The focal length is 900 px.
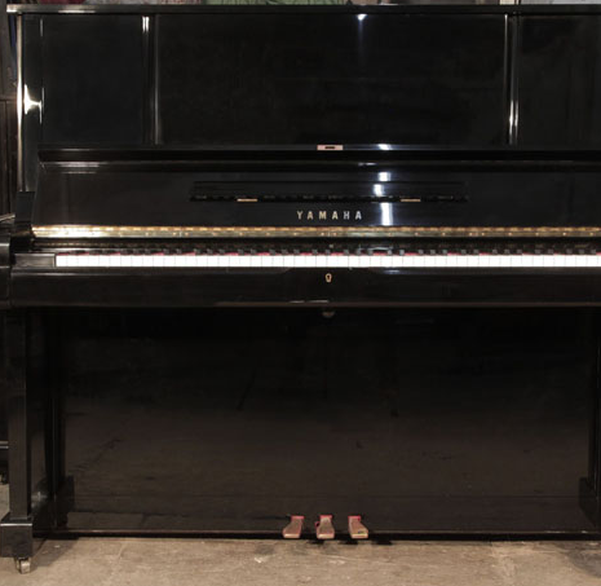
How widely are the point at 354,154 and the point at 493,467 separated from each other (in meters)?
0.97

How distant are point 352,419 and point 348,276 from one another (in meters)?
0.53

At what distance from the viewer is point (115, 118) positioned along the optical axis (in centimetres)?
250

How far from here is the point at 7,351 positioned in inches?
93.3

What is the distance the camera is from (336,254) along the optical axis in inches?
88.2

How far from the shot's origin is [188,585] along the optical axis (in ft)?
7.79

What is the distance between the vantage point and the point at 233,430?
2.59 meters

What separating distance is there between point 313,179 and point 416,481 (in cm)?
92

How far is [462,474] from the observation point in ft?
8.45

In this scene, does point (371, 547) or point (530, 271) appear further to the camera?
point (371, 547)

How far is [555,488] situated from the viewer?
8.41 feet

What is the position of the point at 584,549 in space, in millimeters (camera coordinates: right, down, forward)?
(821, 739, 2581)

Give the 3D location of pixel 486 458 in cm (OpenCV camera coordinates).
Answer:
(53, 47, 256)

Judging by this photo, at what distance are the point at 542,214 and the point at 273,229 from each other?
0.70 meters

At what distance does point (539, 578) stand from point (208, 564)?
0.90m

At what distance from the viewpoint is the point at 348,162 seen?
2409 millimetres

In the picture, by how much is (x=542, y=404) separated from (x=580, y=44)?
1007 mm

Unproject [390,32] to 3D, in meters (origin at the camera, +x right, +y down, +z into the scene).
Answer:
(0.25, -0.73, 2.50)

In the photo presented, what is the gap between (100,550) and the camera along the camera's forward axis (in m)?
2.58
